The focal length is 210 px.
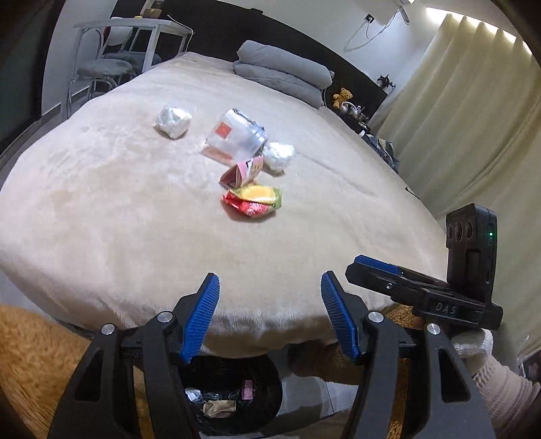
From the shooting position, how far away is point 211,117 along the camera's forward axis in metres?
0.375

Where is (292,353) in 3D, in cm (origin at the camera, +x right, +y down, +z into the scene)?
(6.8, 41.6, 58.6)

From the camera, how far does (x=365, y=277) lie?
0.509ft

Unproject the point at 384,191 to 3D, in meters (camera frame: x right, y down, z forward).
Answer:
(0.370, -0.110, 0.610)

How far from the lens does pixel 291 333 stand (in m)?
0.234

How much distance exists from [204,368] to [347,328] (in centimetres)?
55.0

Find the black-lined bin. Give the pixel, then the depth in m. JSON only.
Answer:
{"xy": [267, 385], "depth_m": 0.428}

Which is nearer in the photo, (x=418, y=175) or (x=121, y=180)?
(x=121, y=180)

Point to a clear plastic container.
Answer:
(237, 138)

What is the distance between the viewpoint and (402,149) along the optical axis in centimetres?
162.6

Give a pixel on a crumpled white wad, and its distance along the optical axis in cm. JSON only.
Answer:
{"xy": [279, 156], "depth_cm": 32.6}

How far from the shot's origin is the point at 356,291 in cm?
27.4

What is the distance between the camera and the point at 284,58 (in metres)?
1.059

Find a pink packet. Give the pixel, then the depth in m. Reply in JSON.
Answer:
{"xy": [249, 387], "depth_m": 0.453}

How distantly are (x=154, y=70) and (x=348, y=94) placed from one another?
1958 mm

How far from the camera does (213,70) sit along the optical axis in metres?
0.900

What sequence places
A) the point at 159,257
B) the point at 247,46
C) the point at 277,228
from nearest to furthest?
the point at 159,257 < the point at 277,228 < the point at 247,46

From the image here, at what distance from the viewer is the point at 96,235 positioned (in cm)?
13.6

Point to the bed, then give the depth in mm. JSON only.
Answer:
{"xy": [135, 209], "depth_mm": 174}

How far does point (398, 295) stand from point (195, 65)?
1288 millimetres

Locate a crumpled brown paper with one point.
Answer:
(218, 407)

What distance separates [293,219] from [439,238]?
82.0cm

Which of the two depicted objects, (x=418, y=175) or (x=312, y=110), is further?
(x=418, y=175)
